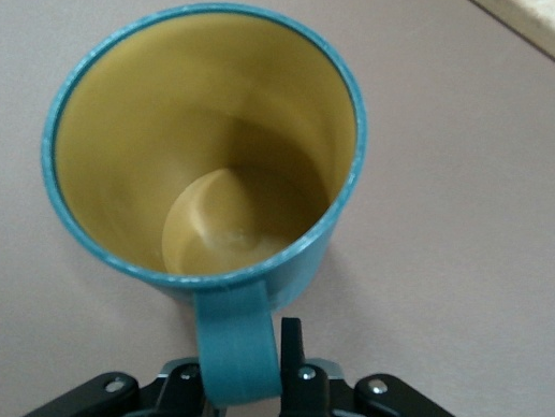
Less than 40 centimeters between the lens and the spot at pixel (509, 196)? Yep
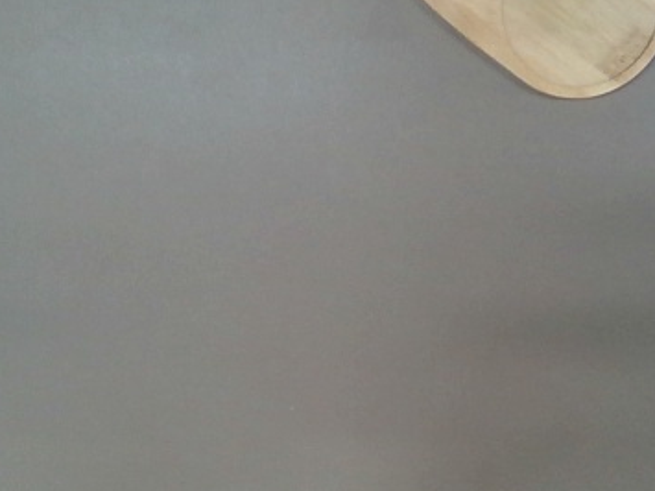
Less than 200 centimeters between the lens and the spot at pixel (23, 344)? Yep
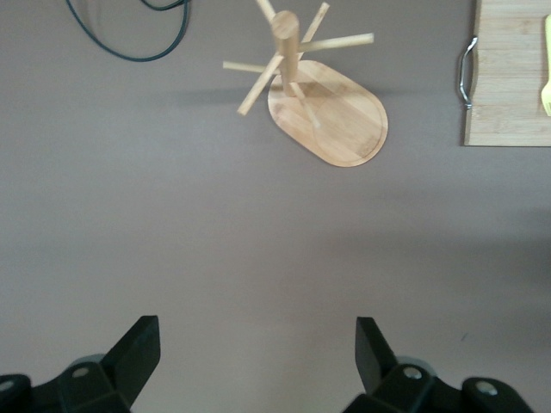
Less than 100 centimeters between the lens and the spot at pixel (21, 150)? Yep
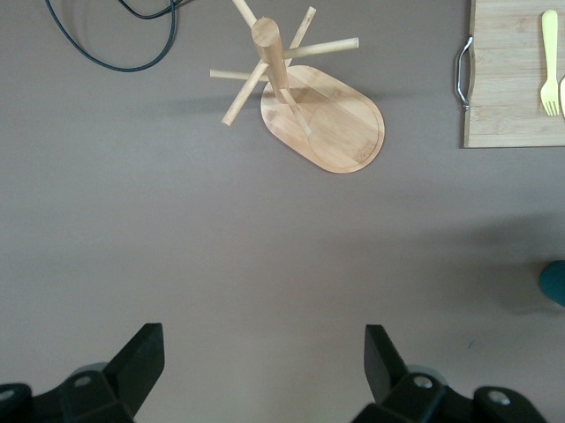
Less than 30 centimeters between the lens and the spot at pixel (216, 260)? Nope
